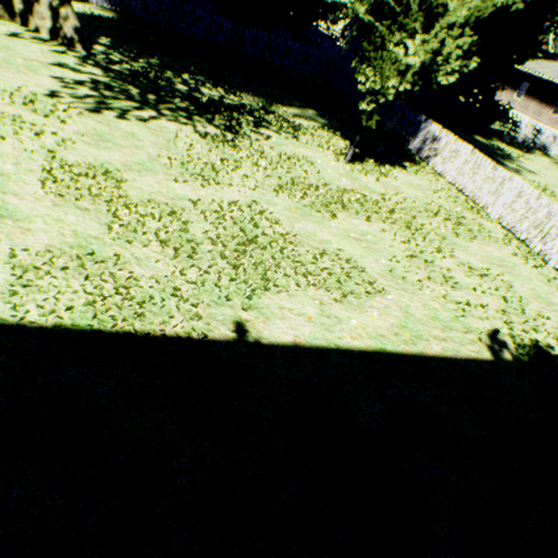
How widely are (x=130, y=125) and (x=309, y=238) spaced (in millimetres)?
5260

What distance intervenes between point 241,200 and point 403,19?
648 cm

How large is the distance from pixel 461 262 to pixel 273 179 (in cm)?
460

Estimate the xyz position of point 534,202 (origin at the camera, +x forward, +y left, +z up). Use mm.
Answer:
(12322, -7040, 2117)

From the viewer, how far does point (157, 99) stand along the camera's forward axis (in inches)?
475

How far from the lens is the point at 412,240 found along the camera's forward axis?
985 centimetres

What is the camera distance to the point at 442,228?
11.2 meters

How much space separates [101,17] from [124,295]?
18.3 meters

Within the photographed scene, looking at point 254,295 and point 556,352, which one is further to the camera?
point 556,352

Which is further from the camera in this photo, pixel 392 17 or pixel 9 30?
pixel 9 30

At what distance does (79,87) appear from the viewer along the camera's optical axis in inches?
408

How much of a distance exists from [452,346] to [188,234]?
4.51m

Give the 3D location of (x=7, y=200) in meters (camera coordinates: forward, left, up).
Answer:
(5.67, 3.81, 1.10)

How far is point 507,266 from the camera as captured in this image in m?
10.6

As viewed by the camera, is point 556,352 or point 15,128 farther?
point 556,352

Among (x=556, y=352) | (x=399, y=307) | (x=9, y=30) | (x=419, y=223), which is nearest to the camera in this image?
(x=399, y=307)

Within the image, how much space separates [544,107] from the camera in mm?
41713

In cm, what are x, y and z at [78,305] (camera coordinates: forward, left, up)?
(463, 229, -31)

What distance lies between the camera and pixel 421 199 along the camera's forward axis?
12.7 m

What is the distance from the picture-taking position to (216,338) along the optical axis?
16.5 feet

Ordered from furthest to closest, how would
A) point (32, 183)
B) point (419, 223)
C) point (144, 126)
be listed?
point (419, 223)
point (144, 126)
point (32, 183)

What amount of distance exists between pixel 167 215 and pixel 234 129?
6.80 meters

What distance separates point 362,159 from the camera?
13515 mm
